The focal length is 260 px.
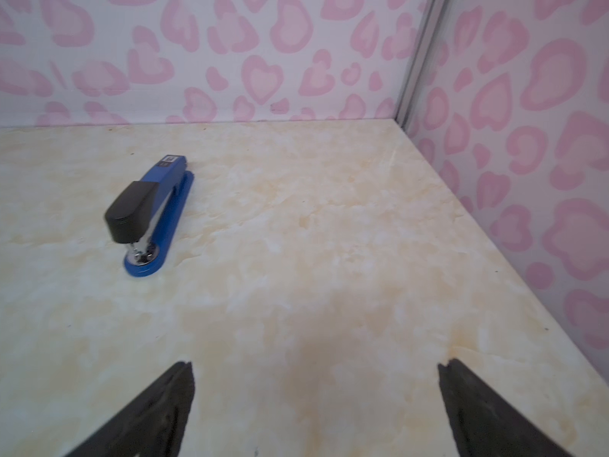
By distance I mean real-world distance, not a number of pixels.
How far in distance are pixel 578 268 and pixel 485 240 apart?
0.324 feet

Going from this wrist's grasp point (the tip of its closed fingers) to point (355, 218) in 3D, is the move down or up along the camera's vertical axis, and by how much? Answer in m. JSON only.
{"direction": "up", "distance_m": 0.063}

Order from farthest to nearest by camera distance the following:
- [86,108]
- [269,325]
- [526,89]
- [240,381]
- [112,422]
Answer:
1. [86,108]
2. [526,89]
3. [269,325]
4. [240,381]
5. [112,422]

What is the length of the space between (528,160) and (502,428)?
15.39 inches

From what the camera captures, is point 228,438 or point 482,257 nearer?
point 228,438

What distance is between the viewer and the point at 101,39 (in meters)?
0.389

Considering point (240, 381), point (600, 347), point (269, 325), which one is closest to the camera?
point (240, 381)

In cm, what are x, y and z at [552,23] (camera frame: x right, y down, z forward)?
(29.4, -22.6, 28.9)

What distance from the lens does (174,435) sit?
0.085 m

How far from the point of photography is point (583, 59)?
0.266 metres

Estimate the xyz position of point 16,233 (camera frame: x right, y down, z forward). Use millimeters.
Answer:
(-308, 5, 288)

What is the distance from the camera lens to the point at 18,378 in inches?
8.04

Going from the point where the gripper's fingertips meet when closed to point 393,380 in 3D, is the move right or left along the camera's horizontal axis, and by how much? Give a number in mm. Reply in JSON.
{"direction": "right", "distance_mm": 74}

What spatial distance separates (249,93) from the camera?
47.6cm

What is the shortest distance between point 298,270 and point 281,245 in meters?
0.038

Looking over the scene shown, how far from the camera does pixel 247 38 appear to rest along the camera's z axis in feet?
1.378

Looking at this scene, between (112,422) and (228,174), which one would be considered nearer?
(112,422)

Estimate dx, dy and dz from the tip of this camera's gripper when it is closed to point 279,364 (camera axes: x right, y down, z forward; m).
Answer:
(-0.024, 0.058, 0.126)

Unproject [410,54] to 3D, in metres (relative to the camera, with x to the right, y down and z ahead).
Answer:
(0.204, -0.312, 0.482)

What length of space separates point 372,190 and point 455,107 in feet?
0.752

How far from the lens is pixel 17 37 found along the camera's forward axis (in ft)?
1.215

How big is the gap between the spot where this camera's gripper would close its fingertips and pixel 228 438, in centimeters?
14.3

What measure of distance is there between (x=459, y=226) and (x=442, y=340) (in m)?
0.164

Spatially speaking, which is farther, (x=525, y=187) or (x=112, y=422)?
(x=525, y=187)

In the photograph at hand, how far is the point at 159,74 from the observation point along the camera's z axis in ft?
1.412

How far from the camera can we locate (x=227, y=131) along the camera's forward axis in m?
0.447
